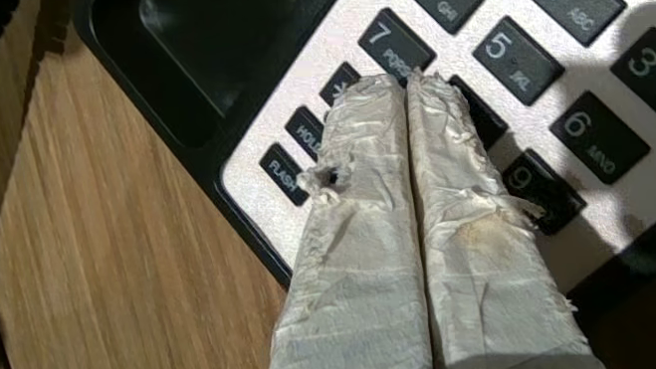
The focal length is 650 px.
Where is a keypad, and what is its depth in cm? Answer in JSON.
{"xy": [509, 54], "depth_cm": 12.0}
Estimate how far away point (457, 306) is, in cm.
7.9
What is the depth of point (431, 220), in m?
0.092
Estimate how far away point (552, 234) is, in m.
0.122
